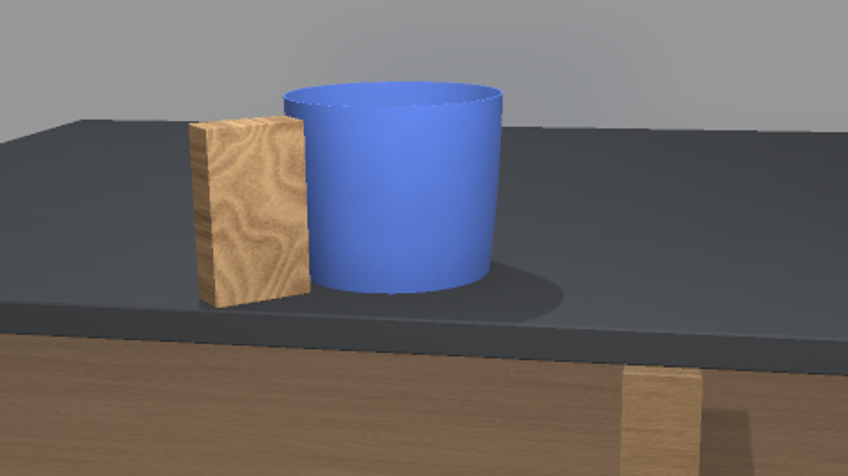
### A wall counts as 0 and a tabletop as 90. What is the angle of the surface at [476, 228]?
6°

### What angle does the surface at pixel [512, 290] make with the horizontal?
0°

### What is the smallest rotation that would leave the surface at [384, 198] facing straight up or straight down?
86°

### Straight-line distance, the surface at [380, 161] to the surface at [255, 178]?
10.2 cm

